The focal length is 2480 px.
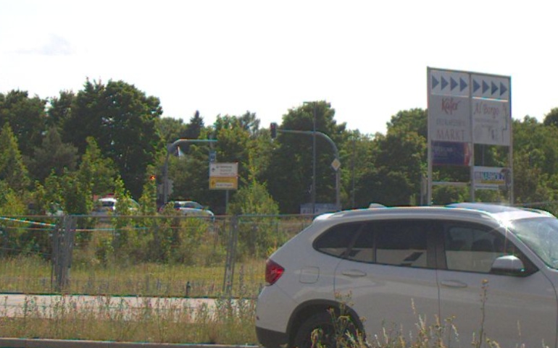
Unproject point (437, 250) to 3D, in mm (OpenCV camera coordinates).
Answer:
(1395, 673, 21964)

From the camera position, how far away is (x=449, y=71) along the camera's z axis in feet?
105

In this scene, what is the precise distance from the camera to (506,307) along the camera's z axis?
20.3 m

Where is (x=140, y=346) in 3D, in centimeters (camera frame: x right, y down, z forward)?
(-144, 178, 2583)

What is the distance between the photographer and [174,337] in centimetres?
2596

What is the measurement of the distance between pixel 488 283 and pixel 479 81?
41.2ft

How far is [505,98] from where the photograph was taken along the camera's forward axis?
33.2 meters

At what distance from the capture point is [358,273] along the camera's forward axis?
2109 centimetres

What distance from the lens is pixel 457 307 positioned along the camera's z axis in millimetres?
20554

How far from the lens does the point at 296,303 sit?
21.2m

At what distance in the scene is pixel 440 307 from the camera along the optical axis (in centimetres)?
2062

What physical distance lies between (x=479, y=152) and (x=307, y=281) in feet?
38.1

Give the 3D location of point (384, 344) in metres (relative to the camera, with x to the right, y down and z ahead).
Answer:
(0.74, 1.19, 17.52)

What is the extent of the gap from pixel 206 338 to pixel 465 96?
7796 mm

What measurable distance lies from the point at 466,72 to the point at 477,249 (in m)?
12.0

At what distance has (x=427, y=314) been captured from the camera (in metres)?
20.7
